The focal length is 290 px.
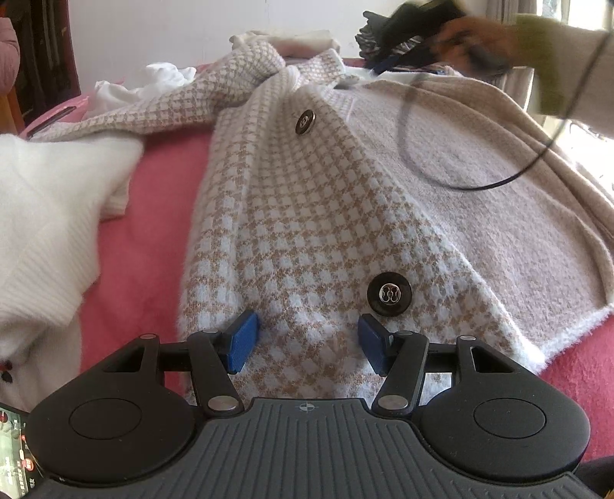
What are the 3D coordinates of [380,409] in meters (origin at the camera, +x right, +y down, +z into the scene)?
(0.017, 0.037, 0.059)

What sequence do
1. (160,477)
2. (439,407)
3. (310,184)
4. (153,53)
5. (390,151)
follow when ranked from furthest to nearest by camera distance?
1. (153,53)
2. (390,151)
3. (310,184)
4. (439,407)
5. (160,477)

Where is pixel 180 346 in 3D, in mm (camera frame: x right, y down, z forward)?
(-44, 33, 89)

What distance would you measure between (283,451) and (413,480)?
2.6 cm

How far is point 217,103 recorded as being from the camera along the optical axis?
0.288 m

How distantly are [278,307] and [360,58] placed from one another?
34.78 inches

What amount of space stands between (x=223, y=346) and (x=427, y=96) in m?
0.475

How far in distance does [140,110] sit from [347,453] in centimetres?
35.5

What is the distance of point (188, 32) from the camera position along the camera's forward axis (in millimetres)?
1108

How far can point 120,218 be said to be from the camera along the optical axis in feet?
0.673

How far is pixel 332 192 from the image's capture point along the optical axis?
190mm

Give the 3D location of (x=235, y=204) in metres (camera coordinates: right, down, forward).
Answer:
(-0.046, -0.030, 0.178)

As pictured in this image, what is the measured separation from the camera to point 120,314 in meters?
0.148

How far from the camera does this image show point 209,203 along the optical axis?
176 millimetres

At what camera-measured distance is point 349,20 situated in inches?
46.13

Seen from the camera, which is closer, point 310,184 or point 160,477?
point 160,477

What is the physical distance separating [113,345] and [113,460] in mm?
127

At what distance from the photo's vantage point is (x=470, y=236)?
0.214 m

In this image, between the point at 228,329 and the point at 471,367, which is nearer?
the point at 471,367

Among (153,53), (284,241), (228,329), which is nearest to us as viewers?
(228,329)

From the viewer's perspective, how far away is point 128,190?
229 millimetres

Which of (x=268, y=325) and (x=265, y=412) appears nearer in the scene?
(x=265, y=412)

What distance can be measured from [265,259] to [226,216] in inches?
1.44
